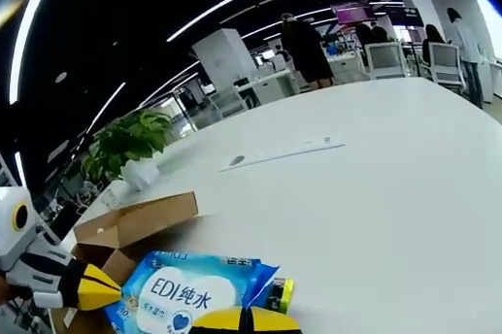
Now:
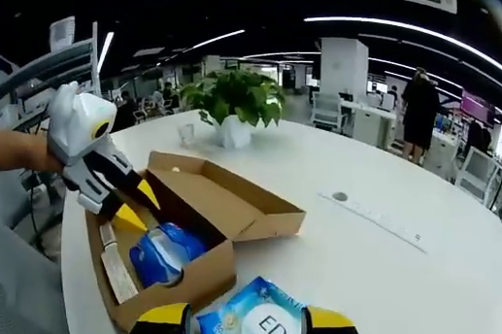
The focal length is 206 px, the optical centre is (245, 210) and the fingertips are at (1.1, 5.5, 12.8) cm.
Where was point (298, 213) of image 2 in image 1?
[184, 195]
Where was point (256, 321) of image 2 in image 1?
[149, 289]
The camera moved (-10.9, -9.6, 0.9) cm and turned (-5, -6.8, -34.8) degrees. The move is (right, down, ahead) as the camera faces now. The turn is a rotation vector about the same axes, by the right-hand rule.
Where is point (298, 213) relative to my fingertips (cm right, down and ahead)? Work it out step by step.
In image 1: (184, 195)
Lens distortion: small
Corrected for the turn = (184, 195) rotated by (5, 6.8, 34.8) degrees = (232, 153)
Disparity in x = 232 − 298 = -66 px
Pixels from centre = 232 − 245 = -13 px
Depth = (focal length × move right − pixels from centre × move ahead) ÷ disparity = (206 × (-10.9) − (-13) × 0.9) ÷ (-66) = (-2245.4 − (-11.7)) ÷ (-66) = -2233.7 ÷ (-66) = 33.8 cm
Right of the camera ≈ 9.0 cm
Down from the camera ≈ 0.4 cm
Offset = (right, down, depth) − fingertips = (9.0, 0.4, 33.8) − (1.1, 5.5, 12.8) = (7.9, -5.1, 21.0) cm
Between the fingers? no
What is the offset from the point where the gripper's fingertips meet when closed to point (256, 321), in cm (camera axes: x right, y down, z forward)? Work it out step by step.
In image 1: (149, 289)
Lens distortion: too large to triangulate
Depth by eye ≈ 19.7 cm
Right of the camera ≈ 1.2 cm
Down from the camera ≈ 11.9 cm
Offset = (right, down, depth) − fingertips = (1.2, 11.9, 19.7) − (1.1, 5.5, 12.8) = (0.1, 6.4, 6.9) cm
Between the fingers? no
